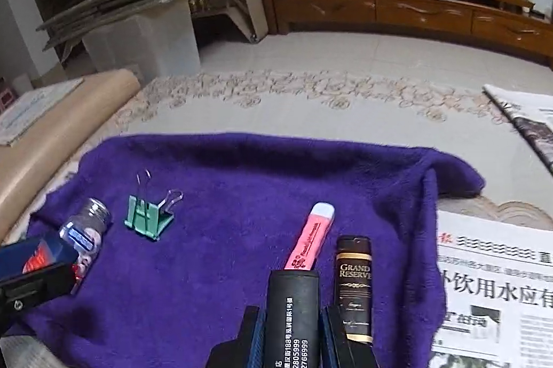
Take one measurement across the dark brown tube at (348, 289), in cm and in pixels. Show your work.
True size ≈ 2.2 cm
Opposite edges: (335, 290), (372, 289)
Size in pixels = √((372 − 335)² + (290 − 289)²) = 37 px
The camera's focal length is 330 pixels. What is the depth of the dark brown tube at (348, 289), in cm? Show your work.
Distance = focal length × true size ÷ size in pixels = 330 × 2.2 ÷ 37 = 19.6 cm
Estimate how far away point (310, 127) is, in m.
0.33
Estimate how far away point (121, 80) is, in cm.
44.8
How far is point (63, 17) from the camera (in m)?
1.00
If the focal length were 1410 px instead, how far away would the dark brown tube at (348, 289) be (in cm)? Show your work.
Distance = focal length × true size ÷ size in pixels = 1410 × 2.2 ÷ 37 = 83.8 cm
